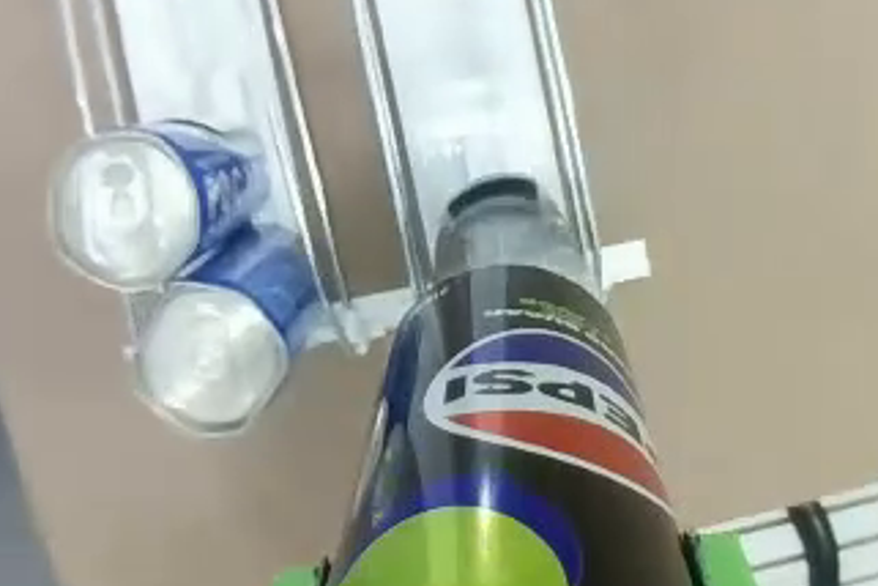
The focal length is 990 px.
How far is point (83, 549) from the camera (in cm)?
47.9
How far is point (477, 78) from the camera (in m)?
0.433
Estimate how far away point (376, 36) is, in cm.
43.0
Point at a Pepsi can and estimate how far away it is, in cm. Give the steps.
Pixel: (146, 195)
Edge pixels: (146, 127), (172, 272)
Span in the image = sqrt((172 - 146)^2 + (272 - 127)^2) = 147 px
Real span: about 4.8 cm
Depth = focal length * real span / span in the image = 990 * 4.8 / 147 = 32.3 cm
